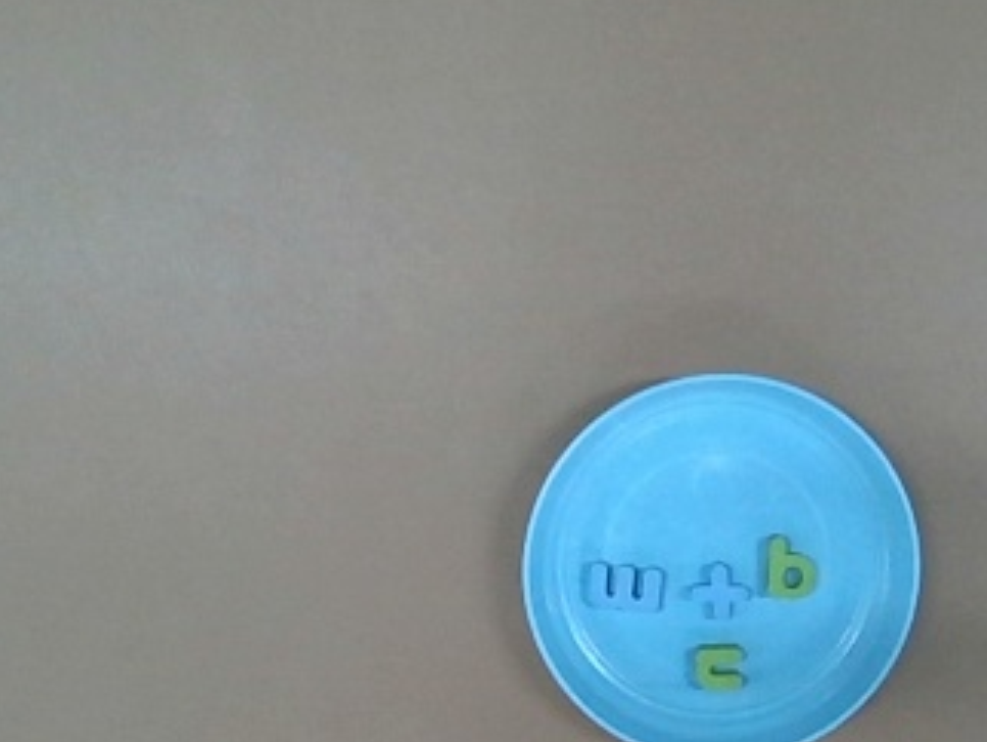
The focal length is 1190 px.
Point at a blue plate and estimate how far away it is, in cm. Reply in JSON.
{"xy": [724, 535], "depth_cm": 61.7}
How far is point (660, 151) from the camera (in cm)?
59.5
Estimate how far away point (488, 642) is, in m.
0.63
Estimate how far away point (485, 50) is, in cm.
58.6
